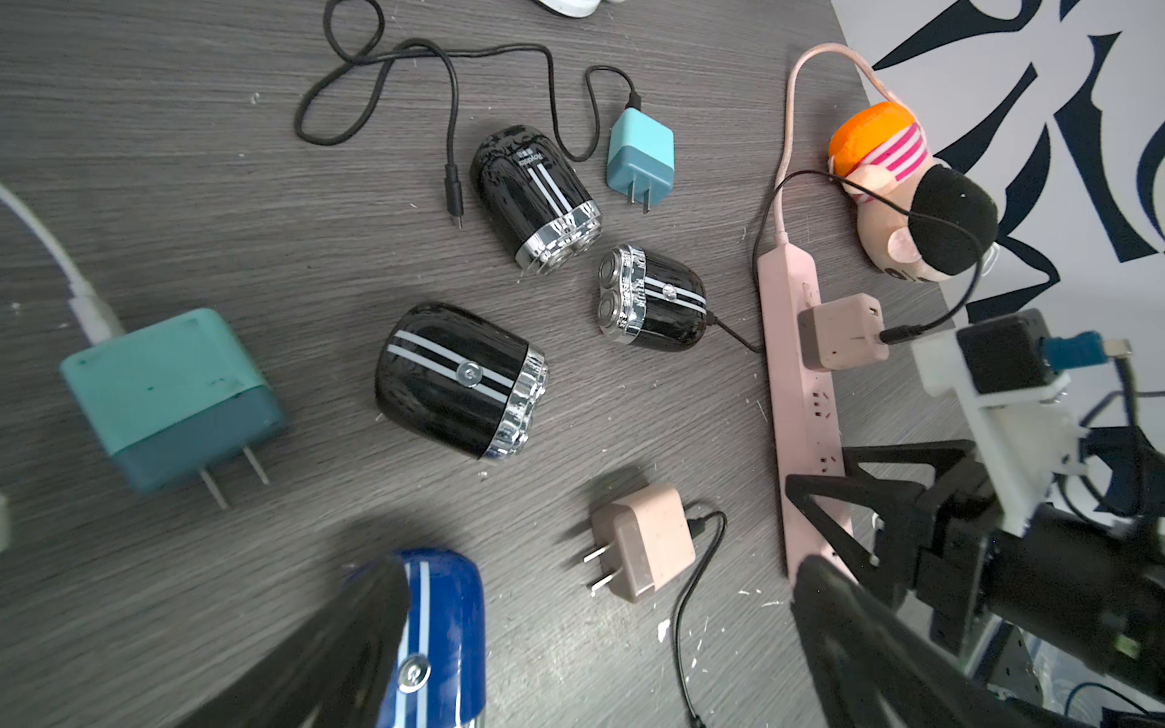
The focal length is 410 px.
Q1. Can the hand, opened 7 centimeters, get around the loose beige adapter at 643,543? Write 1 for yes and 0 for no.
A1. 1

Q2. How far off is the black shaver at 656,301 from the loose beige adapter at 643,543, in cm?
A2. Close to 11.7 centimeters.

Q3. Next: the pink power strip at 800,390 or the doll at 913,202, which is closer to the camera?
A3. The closer one is the pink power strip.

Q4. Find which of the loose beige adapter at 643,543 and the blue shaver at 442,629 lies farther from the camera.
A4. The more distant is the loose beige adapter.

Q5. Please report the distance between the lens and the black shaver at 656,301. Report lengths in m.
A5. Depth: 0.226 meters.

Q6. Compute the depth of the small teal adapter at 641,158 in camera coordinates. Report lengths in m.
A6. Maybe 0.260 meters.

